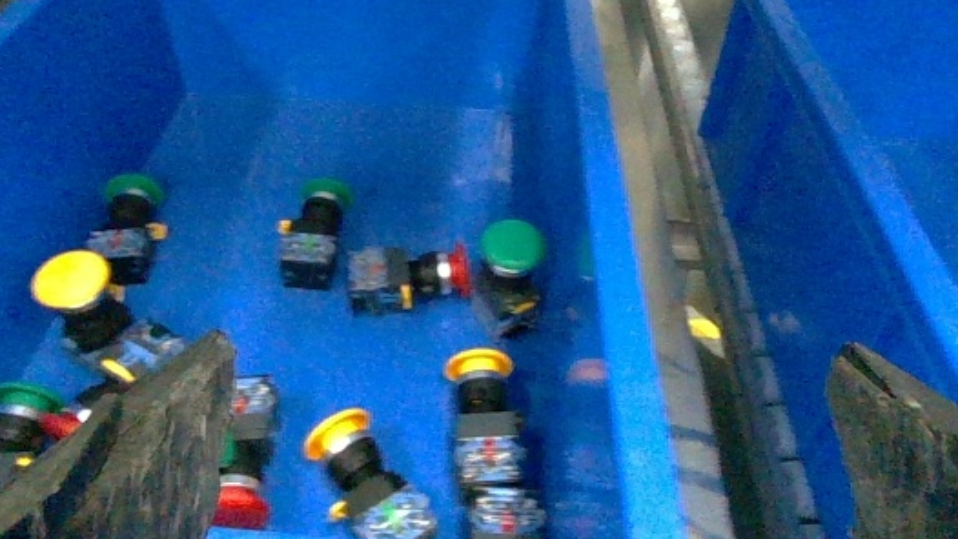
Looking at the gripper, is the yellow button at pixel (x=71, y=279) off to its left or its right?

left

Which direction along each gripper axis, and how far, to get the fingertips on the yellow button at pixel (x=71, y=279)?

left by 22.7 cm, down by 17.3 cm, forward by 25.5 cm

